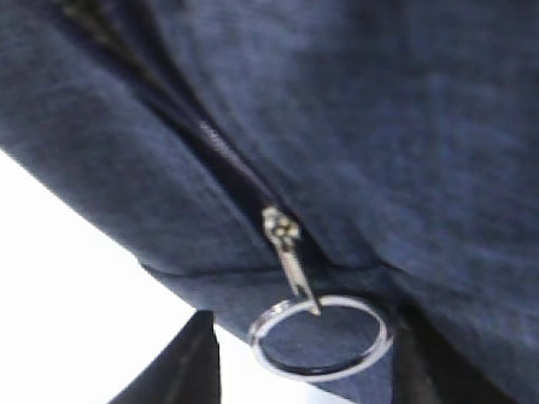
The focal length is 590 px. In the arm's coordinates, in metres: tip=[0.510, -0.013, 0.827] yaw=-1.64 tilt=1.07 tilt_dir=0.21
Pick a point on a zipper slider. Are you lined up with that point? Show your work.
Zipper slider: at (282, 232)
Where the gripper would land if lowered straight down: (344, 381)
Error right in the image ~ 0.009 m (measured in the arm's xy plane; from this camera angle, the point appears left of the landing spot)
Error up in the image ~ 0.012 m
Image right, in the arm's axes = (cos(yaw), sin(yaw)) = (cos(-1.64), sin(-1.64)) = (-0.069, -0.998)
Image up, in the arm's axes = (-sin(yaw), cos(yaw)) = (0.998, -0.069)
Move = error right * image right + error up * image up = 0.009 * (-0.069, -0.998) + 0.012 * (0.998, -0.069) = (0.011, -0.010) m
Target = tip + move = (0.510, -0.013) + (0.011, -0.010) = (0.521, -0.023) m
Length of the move = sqrt(0.011**2 + (-0.010)**2) = 0.015 m
Lined up (within 0.02 m)? 0.015 < 0.02, so yes
